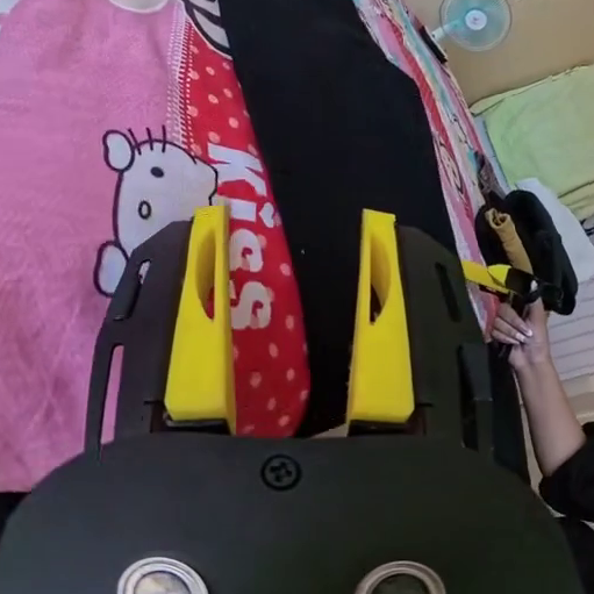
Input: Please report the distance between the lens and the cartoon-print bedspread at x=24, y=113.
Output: 4.7 inches
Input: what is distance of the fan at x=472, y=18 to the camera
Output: 49.6 inches
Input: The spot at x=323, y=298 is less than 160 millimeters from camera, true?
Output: No
